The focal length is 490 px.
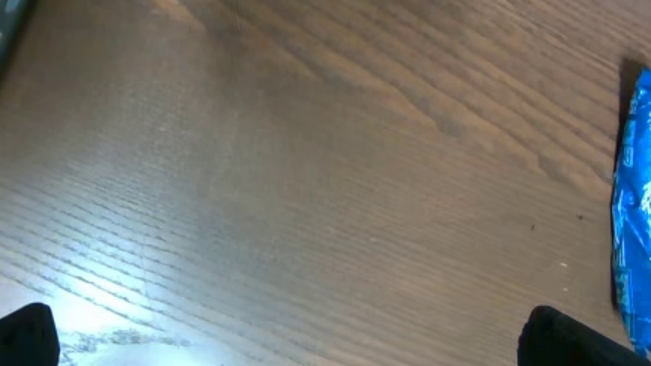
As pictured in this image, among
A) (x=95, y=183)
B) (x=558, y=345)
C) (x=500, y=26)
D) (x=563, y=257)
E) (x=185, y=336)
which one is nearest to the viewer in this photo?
(x=558, y=345)

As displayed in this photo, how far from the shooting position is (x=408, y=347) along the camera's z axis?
0.34m

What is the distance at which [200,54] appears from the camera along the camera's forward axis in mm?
283

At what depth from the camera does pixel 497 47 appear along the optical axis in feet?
1.10

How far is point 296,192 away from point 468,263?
0.13m

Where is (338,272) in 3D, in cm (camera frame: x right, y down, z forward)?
(0.7, 5.8, 32.0)

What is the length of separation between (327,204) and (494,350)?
163 millimetres

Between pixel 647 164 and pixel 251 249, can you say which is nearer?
pixel 251 249

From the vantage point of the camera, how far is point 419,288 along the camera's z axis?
0.34m

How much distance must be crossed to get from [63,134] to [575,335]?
26.9 centimetres

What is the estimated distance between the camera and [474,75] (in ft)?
1.09

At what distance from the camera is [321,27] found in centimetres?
30.1

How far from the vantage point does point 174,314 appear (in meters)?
0.29

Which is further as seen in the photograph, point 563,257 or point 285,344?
point 563,257

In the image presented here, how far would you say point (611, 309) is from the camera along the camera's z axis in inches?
15.04

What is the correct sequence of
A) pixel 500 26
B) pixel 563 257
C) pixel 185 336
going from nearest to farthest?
pixel 185 336, pixel 500 26, pixel 563 257

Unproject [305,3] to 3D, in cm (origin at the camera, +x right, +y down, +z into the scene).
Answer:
(-1.3, -11.1, 29.6)

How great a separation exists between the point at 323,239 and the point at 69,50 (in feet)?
0.62

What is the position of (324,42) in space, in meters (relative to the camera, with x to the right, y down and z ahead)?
(-0.001, -0.088, 0.302)

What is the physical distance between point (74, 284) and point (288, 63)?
0.18 m

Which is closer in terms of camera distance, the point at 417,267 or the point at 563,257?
the point at 417,267

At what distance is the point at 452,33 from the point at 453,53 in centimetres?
1.3

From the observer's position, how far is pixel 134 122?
0.28 m
